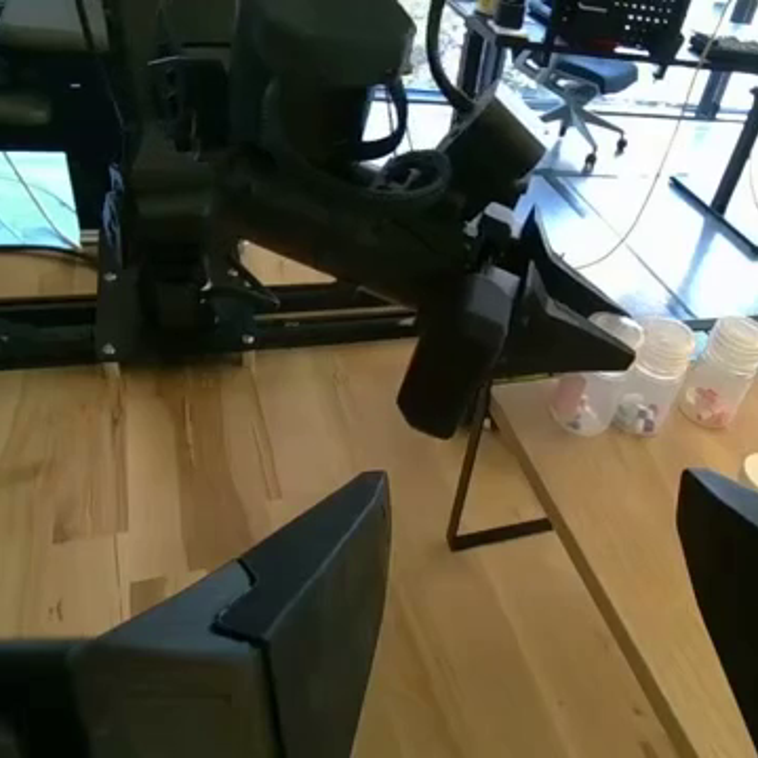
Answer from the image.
How far must the arm move sideways so the gripper is aligned with the bottle seen at (723, 375)? (in cm)

Right 12.5 cm

Along the line the hand is pointing, how far ahead of the fingertips does the bottle seen at (723, 375) lie? (in cm)

26.6 cm

